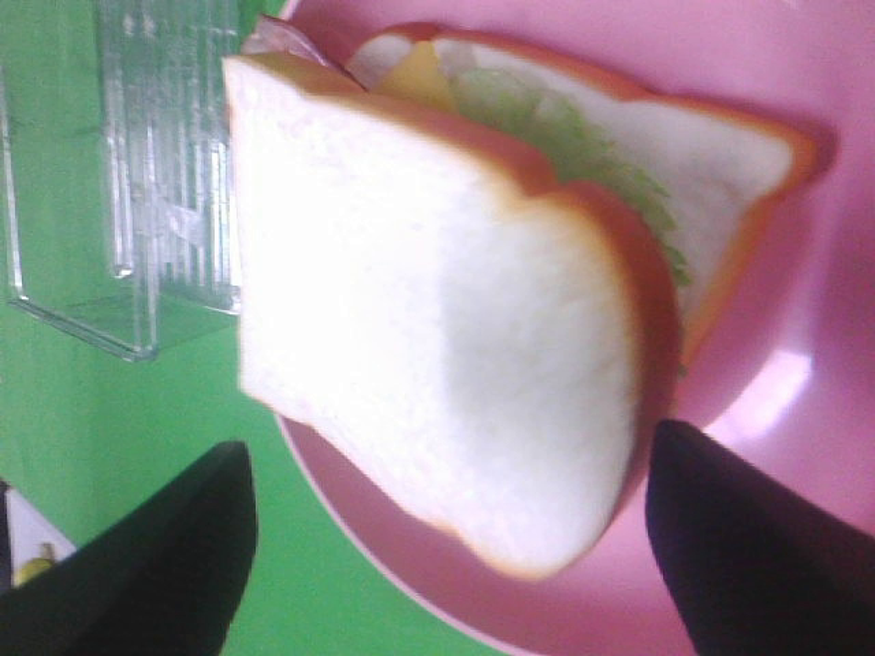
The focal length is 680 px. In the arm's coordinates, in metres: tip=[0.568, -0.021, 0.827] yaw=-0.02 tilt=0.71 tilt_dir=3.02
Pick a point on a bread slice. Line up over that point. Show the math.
Bread slice: at (460, 313)
Spot straight below the gripper: (532, 419)
Offset right in the image ≈ -0.018 m
Offset up in the image ≈ 0.021 m
Image right, in the arm's axes = (cos(yaw), sin(yaw)) = (cos(-0.02), sin(-0.02)) = (1.000, -0.020)
Image up, in the arm's axes = (-sin(yaw), cos(yaw)) = (0.020, 1.000)
Move = offset right × image right + offset up × image up = -0.018 × (1.000, -0.020) + 0.021 × (0.020, 1.000) = (-0.018, 0.021) m
New position = tip + move = (0.568, -0.021) + (-0.018, 0.021) = (0.550, 0.000) m
Length of the move = √((-0.018)² + 0.021²) = 0.028 m
Lined up to begin with (within 0.02 m)? 0.028 ≥ 0.02, so no
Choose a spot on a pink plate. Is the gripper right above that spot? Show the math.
Pink plate: at (779, 383)
Spot straight below the gripper: (532, 419)
Offset right in the image ≈ 0.035 m
Offset up in the image ≈ 0.003 m
Image right, in the arm's axes = (cos(yaw), sin(yaw)) = (cos(-0.02), sin(-0.02)) = (1.000, -0.020)
Image up, in the arm's axes = (-sin(yaw), cos(yaw)) = (0.020, 1.000)
Move = offset right × image right + offset up × image up = 0.035 × (1.000, -0.020) + 0.003 × (0.020, 1.000) = (0.035, 0.002) m
New position = tip + move = (0.568, -0.021) + (0.035, 0.002) = (0.603, -0.019) m
Length of the move = √(0.035² + 0.002²) = 0.035 m
Lined up (within 0.02 m)? 0.035 ≥ 0.02, so no
